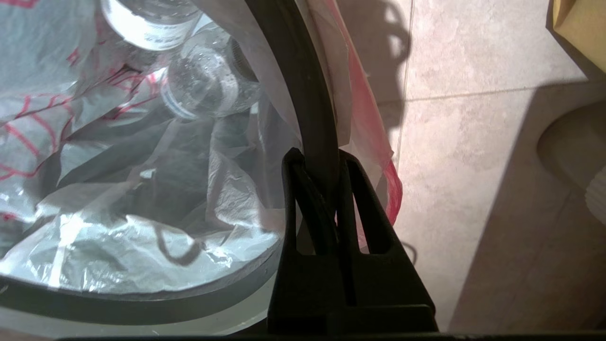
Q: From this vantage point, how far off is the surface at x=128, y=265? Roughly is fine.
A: About 20 centimeters.
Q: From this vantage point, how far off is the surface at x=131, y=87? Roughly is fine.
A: About 26 centimeters.
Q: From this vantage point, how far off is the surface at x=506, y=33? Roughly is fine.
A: About 36 centimeters.
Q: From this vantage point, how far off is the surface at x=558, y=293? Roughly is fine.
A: About 69 centimeters.
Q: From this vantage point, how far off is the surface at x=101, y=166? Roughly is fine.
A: About 22 centimeters.
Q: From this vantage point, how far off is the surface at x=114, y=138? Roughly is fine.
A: About 24 centimeters.
